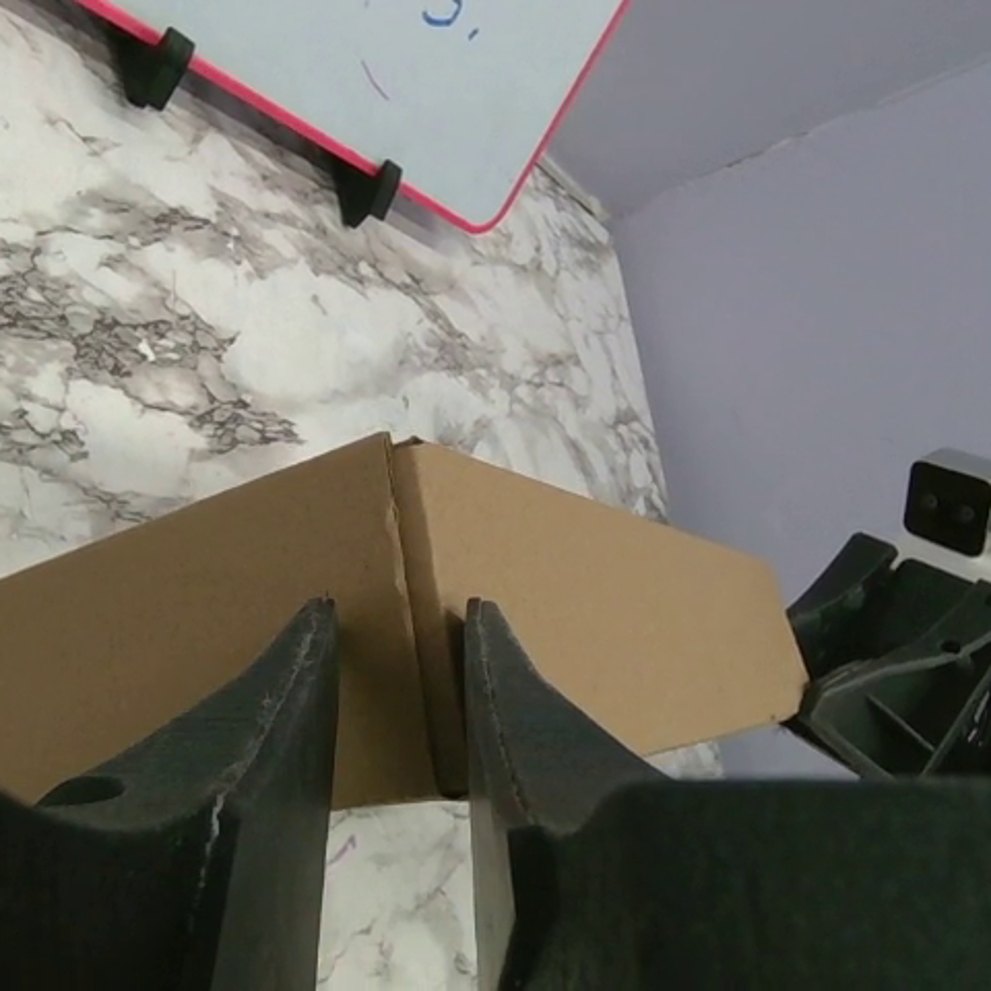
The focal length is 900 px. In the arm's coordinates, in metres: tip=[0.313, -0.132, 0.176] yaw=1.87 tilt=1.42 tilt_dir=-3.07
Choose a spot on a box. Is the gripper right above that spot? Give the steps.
Box: at (36, 672)
Where the gripper would land: (398, 619)
Offset right in the image ~ -0.010 m
Offset up in the image ~ 0.001 m
Image right, in the arm's axes = (cos(yaw), sin(yaw)) = (cos(1.87), sin(1.87)) = (-0.295, 0.956)
Image up, in the arm's axes = (-sin(yaw), cos(yaw)) = (-0.956, -0.295)
Move = offset right * image right + offset up * image up = -0.010 * (-0.295, 0.956) + 0.001 * (-0.956, -0.295) = (0.002, -0.010) m
Target = tip + move = (0.313, -0.132) + (0.002, -0.010) = (0.315, -0.142) m
Distance to move = sqrt(0.002**2 + (-0.010)**2) = 0.010 m
Lined up (within 0.02 m)? 0.010 < 0.02, so yes
